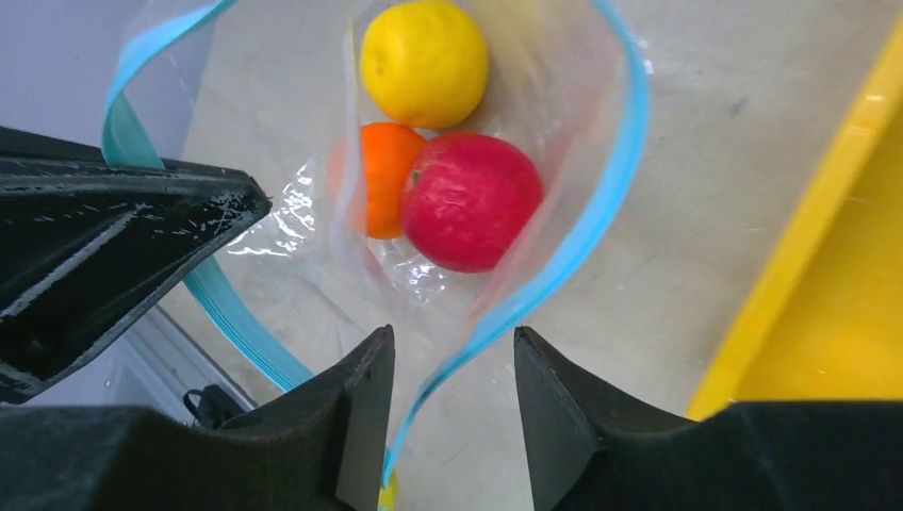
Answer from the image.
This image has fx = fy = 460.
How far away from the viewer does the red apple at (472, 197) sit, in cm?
approx. 24.4 cm

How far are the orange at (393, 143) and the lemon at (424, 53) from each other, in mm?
approx. 56 mm

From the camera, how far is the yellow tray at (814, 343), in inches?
approx. 8.7 in

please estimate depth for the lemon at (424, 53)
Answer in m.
approx. 0.257 m

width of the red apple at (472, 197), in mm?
approx. 70 mm

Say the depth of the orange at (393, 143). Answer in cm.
approx. 28.6 cm

